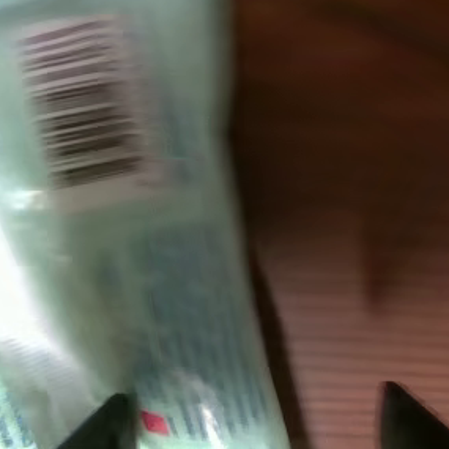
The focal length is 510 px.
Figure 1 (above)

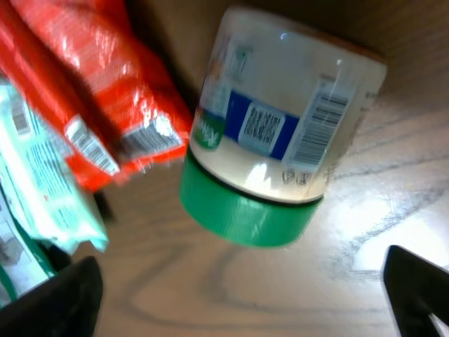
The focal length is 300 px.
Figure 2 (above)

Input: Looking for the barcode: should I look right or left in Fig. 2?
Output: left
